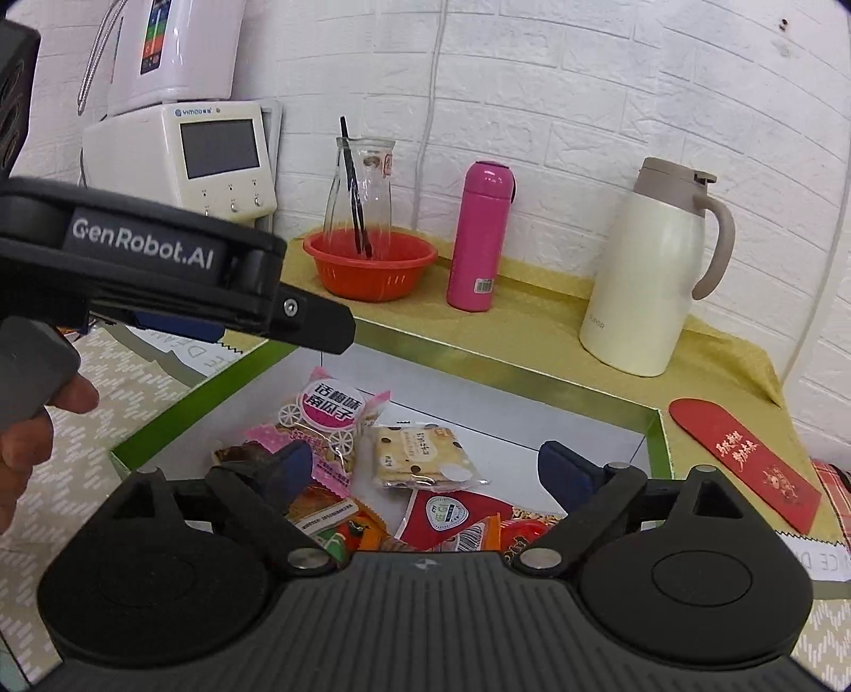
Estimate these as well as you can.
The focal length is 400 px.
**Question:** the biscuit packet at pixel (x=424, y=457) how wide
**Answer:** ~59 millimetres.

